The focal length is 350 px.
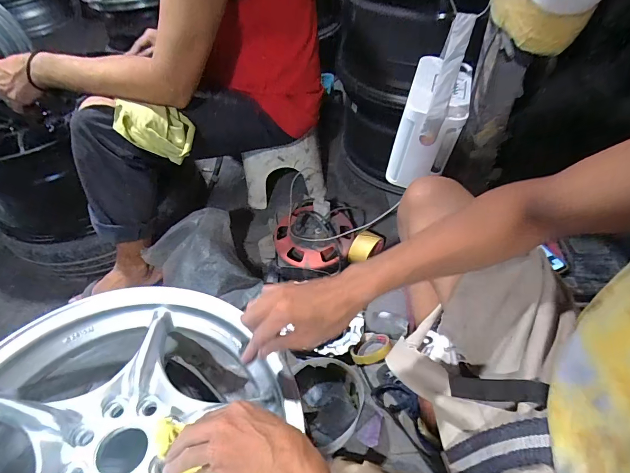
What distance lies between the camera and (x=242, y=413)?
0.350 m

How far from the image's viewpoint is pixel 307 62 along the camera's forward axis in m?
0.735

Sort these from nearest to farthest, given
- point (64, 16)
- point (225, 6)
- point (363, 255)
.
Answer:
1. point (225, 6)
2. point (363, 255)
3. point (64, 16)

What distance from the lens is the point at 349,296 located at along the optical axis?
39.8cm

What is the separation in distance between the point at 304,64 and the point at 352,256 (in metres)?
0.442

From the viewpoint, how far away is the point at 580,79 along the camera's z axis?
3.022ft

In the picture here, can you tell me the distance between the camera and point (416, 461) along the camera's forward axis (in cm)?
64.1

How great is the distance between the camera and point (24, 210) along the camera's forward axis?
0.817 m

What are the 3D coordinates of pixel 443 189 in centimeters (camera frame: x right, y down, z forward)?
(18.3, -6.8, 50.4)

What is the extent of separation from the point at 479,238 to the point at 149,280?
2.566ft

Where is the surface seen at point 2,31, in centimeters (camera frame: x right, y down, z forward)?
(-122.4, -80.3, 138.1)

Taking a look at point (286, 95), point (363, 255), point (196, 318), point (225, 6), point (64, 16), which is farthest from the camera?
point (64, 16)

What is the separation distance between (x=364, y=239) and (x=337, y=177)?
1.066 ft

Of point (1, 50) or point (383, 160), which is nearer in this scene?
point (383, 160)

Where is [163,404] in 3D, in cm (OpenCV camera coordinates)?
(-18.8, 20.9, 43.8)

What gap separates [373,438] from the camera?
25.94 inches

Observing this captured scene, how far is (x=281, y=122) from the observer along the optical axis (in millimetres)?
791

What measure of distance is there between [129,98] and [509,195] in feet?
2.030

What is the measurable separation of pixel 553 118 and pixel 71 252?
4.451 ft

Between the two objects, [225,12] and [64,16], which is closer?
[225,12]

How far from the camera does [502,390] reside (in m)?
0.383

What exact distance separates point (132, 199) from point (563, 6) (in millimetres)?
738

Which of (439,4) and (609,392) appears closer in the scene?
(609,392)
